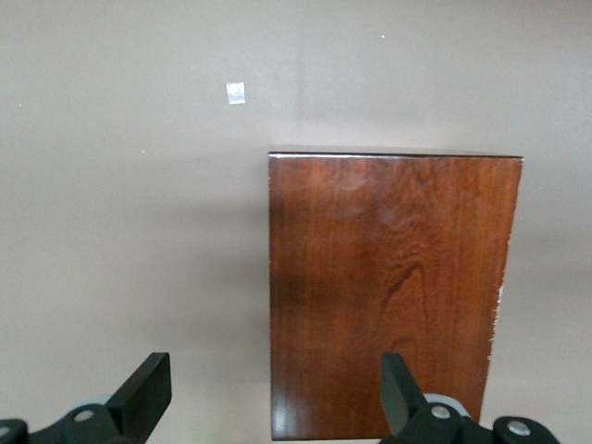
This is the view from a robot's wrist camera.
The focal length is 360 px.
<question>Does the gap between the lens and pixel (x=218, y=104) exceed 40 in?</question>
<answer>No</answer>
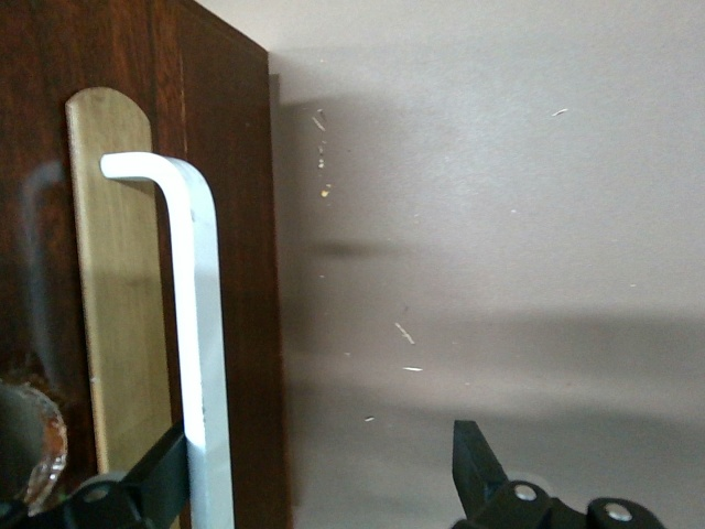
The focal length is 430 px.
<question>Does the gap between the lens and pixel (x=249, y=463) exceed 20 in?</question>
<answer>No</answer>
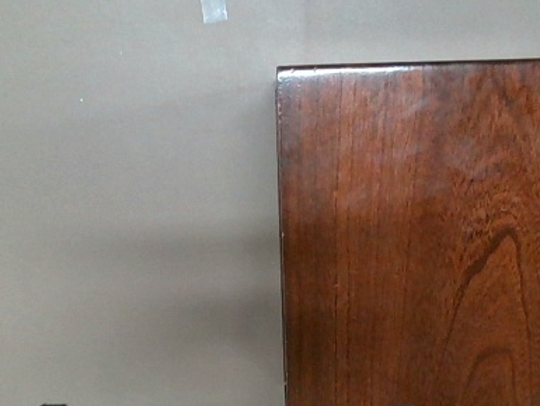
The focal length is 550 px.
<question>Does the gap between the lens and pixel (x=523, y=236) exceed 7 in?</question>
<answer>Yes</answer>
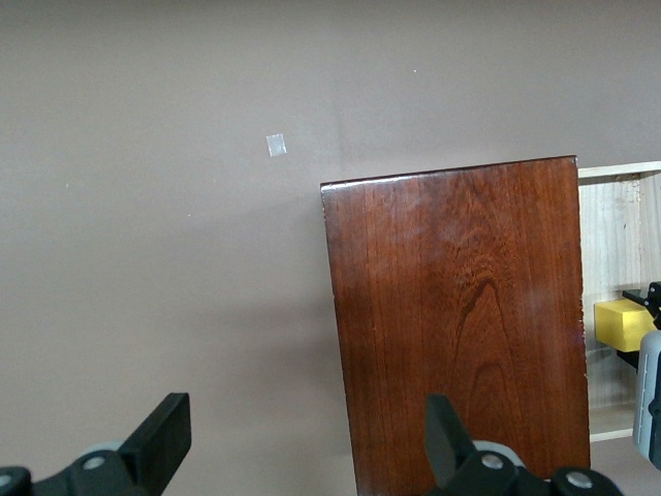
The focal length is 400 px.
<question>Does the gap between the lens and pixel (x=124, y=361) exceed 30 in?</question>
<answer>No</answer>
